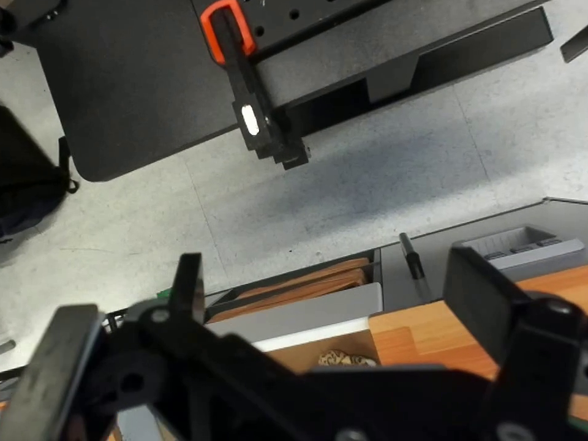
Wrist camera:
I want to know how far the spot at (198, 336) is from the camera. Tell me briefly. From the lens, the spot at (198, 336) is about 10 cm away.
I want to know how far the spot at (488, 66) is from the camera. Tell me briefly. From the lens, the spot at (488, 66) is about 93 cm away.
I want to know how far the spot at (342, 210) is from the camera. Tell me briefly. From the lens, the spot at (342, 210) is about 100 cm away.
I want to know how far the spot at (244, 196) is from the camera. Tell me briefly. From the lens, the spot at (244, 196) is about 104 cm away.
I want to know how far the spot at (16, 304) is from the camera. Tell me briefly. From the lens, the spot at (16, 304) is about 119 cm away.
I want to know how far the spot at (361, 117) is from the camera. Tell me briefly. From the lens, the spot at (361, 117) is about 99 cm away.
